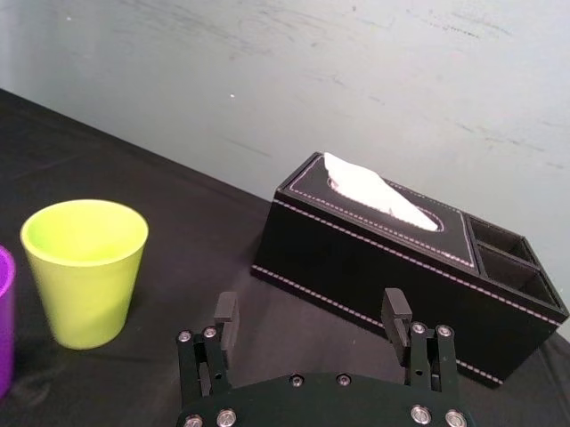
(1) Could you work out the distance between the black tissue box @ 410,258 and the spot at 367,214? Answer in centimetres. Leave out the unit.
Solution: 5.0
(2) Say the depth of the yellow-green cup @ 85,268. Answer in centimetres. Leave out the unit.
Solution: 17.8
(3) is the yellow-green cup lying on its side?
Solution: no, it's standing upright
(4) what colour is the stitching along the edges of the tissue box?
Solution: pale pinkish white
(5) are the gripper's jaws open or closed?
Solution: open
